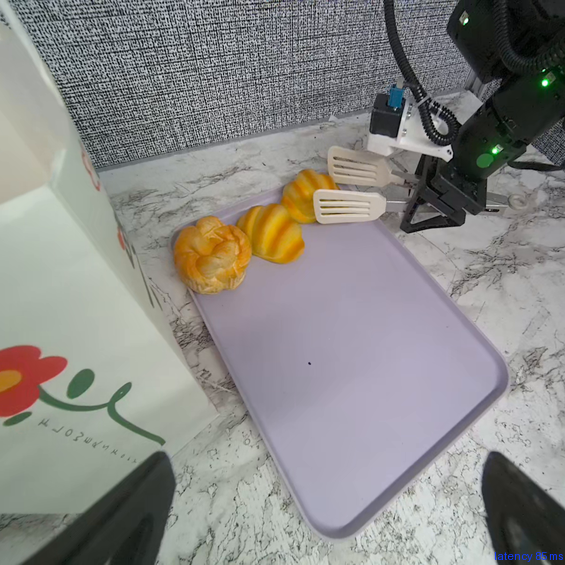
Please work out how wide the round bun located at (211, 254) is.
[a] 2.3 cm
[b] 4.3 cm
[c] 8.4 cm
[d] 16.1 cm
c
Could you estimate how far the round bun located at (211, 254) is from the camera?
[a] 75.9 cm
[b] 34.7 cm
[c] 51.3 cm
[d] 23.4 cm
b
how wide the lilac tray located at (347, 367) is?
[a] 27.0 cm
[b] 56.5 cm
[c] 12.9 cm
a
